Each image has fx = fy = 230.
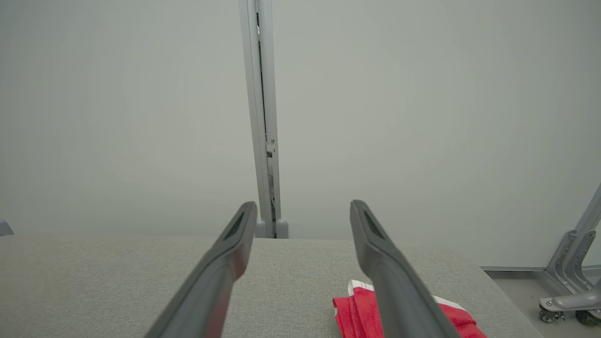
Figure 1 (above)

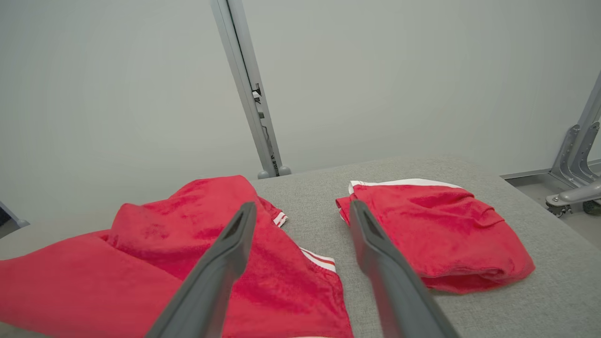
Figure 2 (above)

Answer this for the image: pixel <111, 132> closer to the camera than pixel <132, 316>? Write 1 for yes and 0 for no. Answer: 0
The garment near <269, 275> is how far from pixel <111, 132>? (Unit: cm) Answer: roughly 72.4 cm
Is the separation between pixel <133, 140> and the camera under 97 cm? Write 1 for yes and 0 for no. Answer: 1
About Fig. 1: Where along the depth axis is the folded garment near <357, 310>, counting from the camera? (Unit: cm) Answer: roughly 25.5 cm
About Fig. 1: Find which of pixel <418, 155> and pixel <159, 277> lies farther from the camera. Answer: pixel <418, 155>
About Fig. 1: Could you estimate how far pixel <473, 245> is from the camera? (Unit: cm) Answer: roughly 73.3 cm
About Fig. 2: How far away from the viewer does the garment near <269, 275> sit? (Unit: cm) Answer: roughly 21.8 cm
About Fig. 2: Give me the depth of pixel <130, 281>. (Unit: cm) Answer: roughly 21.6 cm
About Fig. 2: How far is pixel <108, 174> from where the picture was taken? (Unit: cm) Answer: roughly 73.2 cm
